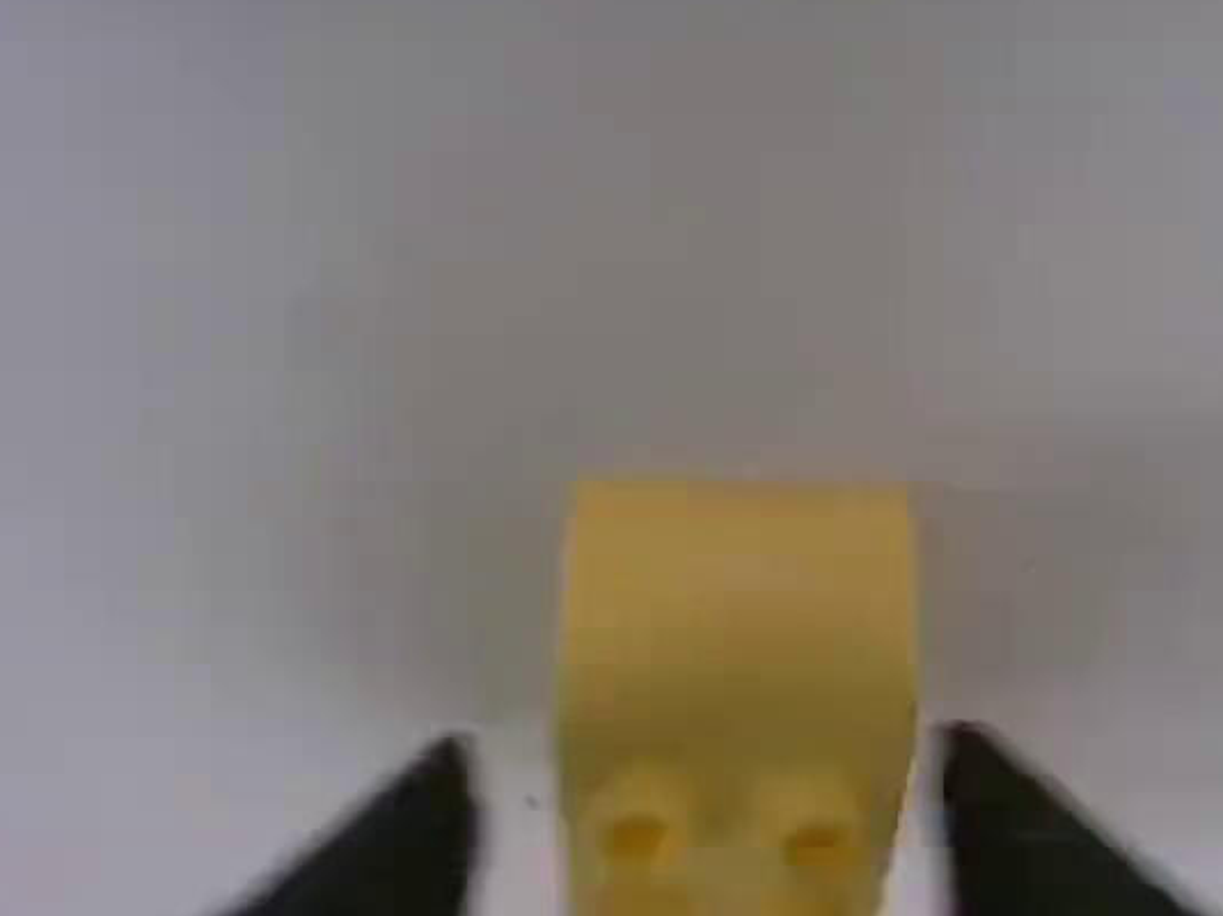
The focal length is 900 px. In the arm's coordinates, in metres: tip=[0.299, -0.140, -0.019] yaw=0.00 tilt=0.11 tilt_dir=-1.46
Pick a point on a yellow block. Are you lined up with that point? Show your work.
Yellow block: at (734, 676)
Spot straight below the gripper: (711, 777)
Error right in the image ≈ 0.002 m
Error up in the image ≈ 0.025 m
Image right, in the arm's axes = (cos(yaw), sin(yaw)) = (cos(0.00), sin(0.00)) = (1.000, 0.000)
Image up, in the arm's axes = (-sin(yaw), cos(yaw)) = (0.000, 1.000)
Move = error right · image right + error up · image up = 0.002 · (1.000, 0.000) + 0.025 · (0.000, 1.000) = (0.002, 0.025) m
New position = tip + move = (0.299, -0.140) + (0.002, 0.025) = (0.301, -0.115) m
Length of the move = √(0.002² + 0.025²) = 0.025 m
Lined up (within 0.02 m)? 0.025 ≥ 0.02, so no
